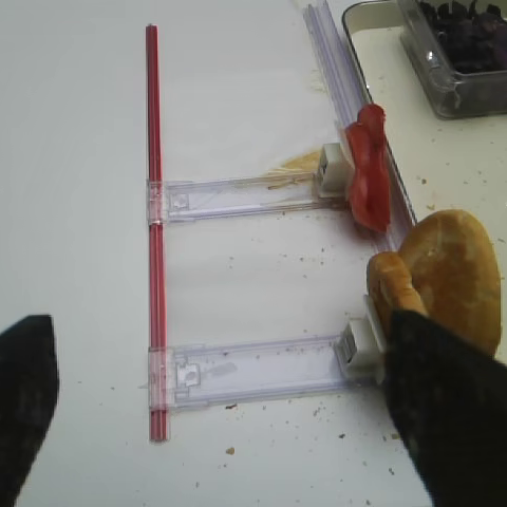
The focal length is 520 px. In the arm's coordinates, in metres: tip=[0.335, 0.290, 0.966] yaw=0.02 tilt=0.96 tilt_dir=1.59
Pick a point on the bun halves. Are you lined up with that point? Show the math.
Bun halves: pixel (445, 280)
Going straight down, the gripper lands at: (217, 483)
Gap right in the picture: about 0.124 m
Gap up in the picture: about 0.090 m
Picture right, in the arm's axes = (cos(yaw), sin(yaw)) = (cos(0.02), sin(0.02)) = (1.000, 0.020)
Picture up, in the arm's axes = (-sin(yaw), cos(yaw)) = (-0.020, 1.000)
Move = gap right * picture right + gap up * picture up = 0.124 * (1.000, 0.020) + 0.090 * (-0.020, 1.000) = (0.122, 0.092) m
Target = tip + move = (0.335, 0.290) + (0.122, 0.092) = (0.457, 0.382) m
Distance to move = sqrt(0.122^2 + 0.092^2) = 0.153 m
Lined up (within 0.02 m)? 0.153 >= 0.02, so no
